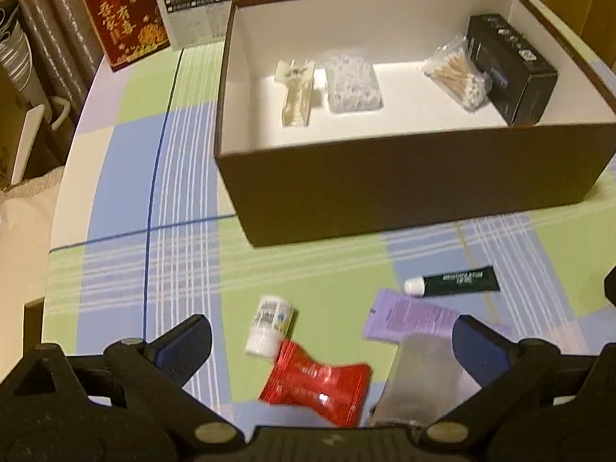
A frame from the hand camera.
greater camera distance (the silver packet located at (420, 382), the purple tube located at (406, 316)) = purple tube
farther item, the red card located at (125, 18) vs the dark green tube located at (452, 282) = red card
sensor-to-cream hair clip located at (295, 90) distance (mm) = 408
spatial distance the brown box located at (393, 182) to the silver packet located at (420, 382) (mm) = 144
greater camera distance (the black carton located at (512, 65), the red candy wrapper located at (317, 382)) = black carton
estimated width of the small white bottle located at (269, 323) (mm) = 28
